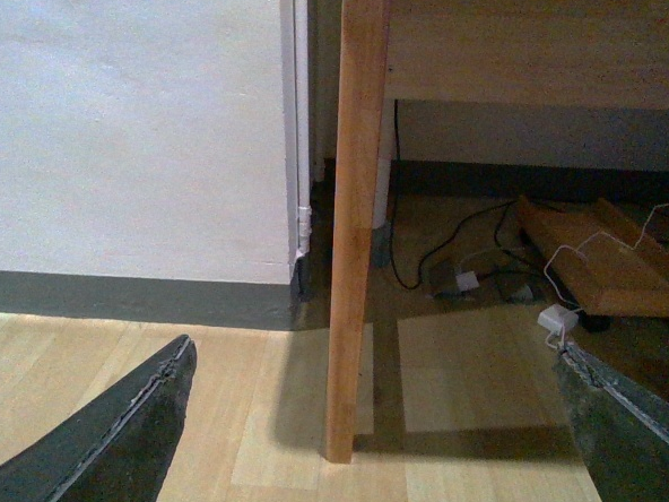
<question>whether the spot at pixel (449, 248) is farther from the viewer than the spot at pixel (602, 452)</question>
<answer>Yes</answer>
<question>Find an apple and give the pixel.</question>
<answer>No apple visible</answer>
<question>How far is the spot at pixel (596, 379) located from the spot at pixel (289, 286) in cm?</question>
<answer>~78.5 cm</answer>
